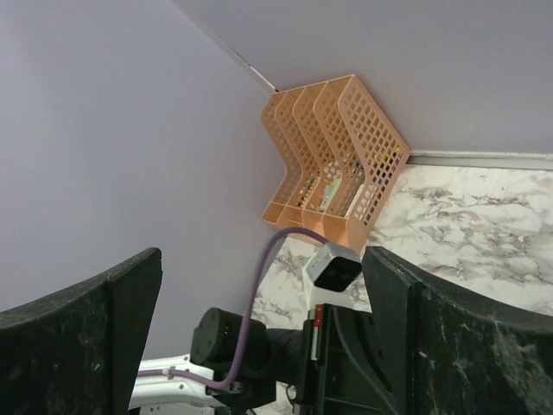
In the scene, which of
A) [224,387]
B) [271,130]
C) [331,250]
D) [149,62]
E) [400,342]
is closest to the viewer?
[400,342]

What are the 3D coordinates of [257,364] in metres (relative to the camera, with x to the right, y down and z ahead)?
(-0.020, 0.157, 0.343)

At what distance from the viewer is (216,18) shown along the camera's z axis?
826 mm

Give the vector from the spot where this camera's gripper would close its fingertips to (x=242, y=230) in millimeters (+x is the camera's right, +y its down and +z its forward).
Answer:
(-98, 44, 854)

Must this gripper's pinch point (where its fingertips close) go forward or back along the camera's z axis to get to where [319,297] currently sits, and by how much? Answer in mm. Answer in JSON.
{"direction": "forward", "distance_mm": 182}

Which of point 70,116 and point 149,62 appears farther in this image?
point 149,62

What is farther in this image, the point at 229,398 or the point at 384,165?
the point at 384,165

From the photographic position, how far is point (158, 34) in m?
0.799

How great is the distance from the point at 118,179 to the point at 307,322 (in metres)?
0.650

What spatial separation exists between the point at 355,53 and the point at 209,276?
26.62 inches

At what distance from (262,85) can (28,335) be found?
976mm

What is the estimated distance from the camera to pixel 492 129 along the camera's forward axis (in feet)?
2.176

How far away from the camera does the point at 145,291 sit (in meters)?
0.128

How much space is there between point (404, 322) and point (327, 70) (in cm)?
76.7

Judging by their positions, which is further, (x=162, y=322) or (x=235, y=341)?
(x=162, y=322)

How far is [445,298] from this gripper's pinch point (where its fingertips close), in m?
0.080

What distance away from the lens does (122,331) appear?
0.108 metres

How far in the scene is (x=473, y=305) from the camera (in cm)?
8.1

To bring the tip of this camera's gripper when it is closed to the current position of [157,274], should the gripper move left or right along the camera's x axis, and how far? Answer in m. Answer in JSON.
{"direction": "left", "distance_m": 0.043}

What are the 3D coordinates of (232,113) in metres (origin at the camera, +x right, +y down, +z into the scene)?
(-0.127, -0.262, 0.933)

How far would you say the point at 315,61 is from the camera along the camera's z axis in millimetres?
775

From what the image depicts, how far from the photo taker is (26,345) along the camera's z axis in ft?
0.218

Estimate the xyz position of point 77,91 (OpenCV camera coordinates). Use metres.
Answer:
(-0.433, -0.254, 0.725)

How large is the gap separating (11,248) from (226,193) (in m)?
0.502

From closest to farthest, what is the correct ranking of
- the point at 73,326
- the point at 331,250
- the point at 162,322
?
the point at 73,326 < the point at 331,250 < the point at 162,322

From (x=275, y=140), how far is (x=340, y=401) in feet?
2.688

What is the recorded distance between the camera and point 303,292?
87.4cm
